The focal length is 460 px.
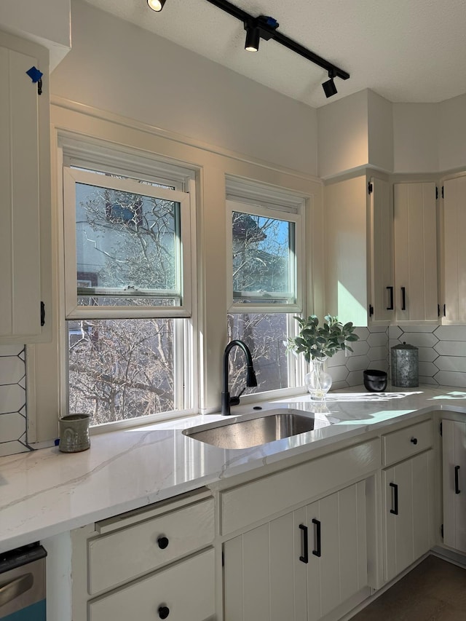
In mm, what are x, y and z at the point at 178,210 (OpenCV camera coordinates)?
(-265, -481, 2217)

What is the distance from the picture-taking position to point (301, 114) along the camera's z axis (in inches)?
109

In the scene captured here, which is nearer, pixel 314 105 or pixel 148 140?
pixel 148 140

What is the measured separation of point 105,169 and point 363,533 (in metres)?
2.01

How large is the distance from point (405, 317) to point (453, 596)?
148cm

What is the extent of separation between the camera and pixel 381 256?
279cm

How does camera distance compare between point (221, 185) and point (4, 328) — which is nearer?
point (4, 328)

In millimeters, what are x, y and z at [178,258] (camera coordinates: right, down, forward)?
(-263, -251, 2229)

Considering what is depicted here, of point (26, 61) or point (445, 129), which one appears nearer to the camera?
point (26, 61)

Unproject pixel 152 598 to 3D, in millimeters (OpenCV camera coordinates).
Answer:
(-232, 828, 1323)

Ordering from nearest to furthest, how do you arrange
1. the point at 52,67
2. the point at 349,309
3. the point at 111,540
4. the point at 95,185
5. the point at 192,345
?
1. the point at 111,540
2. the point at 52,67
3. the point at 95,185
4. the point at 192,345
5. the point at 349,309

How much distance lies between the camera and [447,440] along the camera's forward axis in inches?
98.2

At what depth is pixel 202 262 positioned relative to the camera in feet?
7.39

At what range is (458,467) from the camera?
2461mm

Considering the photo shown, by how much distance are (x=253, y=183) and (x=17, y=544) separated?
2.01 meters

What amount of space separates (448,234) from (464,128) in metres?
0.64

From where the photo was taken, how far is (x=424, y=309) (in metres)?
2.83

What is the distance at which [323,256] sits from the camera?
2.91 m

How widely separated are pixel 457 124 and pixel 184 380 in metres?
2.24

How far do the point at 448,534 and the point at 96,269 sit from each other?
2.30 metres

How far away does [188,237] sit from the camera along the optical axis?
2252 millimetres

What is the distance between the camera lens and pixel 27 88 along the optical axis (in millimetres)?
1429

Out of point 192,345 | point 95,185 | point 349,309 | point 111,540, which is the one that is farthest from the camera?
point 349,309
